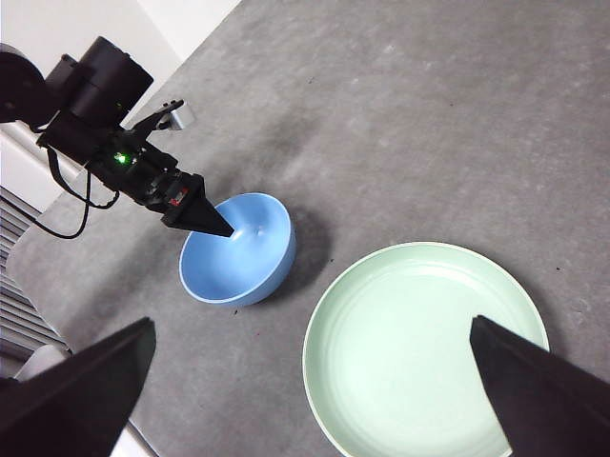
Is the blue bowl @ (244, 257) less than 60 centimeters from the gripper's fingertips?
yes
Determine the axial distance between the fingertips and the green plate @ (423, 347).
20.6 centimeters
which direction should the robot hand go, and how much, to face the green plate straight on
right: 9.6 centimeters, down: 16.1 centimeters
